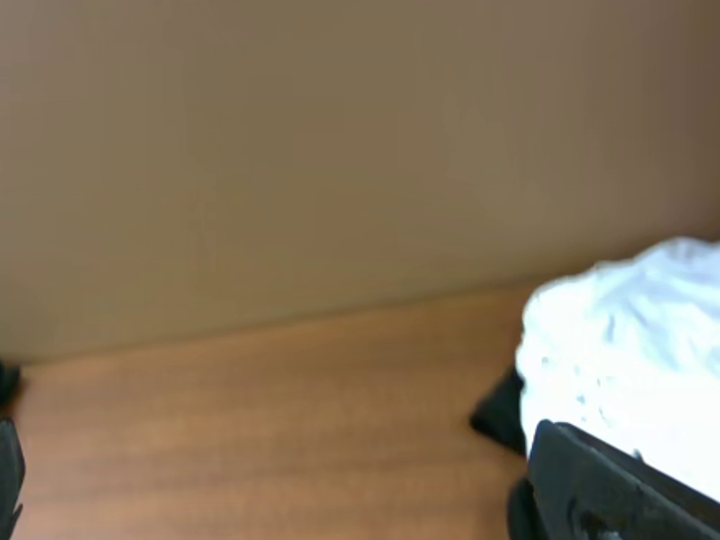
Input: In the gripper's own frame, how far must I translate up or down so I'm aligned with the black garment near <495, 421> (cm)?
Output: Down by 23.7 cm
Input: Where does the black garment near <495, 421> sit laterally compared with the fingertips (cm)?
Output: Right by 16.8 cm
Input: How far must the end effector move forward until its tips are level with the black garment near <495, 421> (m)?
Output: Roughly 0.267 m
